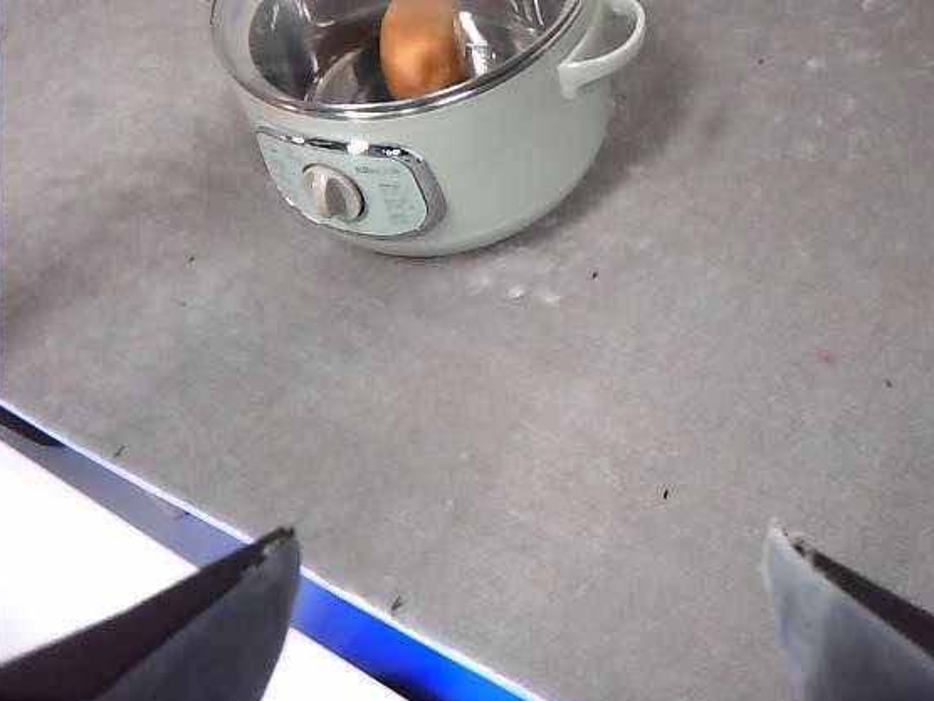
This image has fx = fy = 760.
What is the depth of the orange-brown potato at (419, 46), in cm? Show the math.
Physical size ≈ 5.3 cm
Edge pixels: (381, 52), (461, 40)
Size in pixels = √((461 - 381)² + (52 - 40)²) = 81 px
Depth = focal length · physical size / size in pixels = 760 · 5.3 / 81 = 49.7 cm
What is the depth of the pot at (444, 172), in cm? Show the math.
Physical size ≈ 22.2 cm
Edge pixels: (254, 127), (605, 127)
Size in pixels = 605 - 254 = 351 px
Depth = focal length · physical size / size in pixels = 760 · 22.2 / 351 = 48.1 cm
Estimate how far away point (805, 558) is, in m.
0.119
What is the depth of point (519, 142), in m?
0.454
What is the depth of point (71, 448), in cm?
48.8
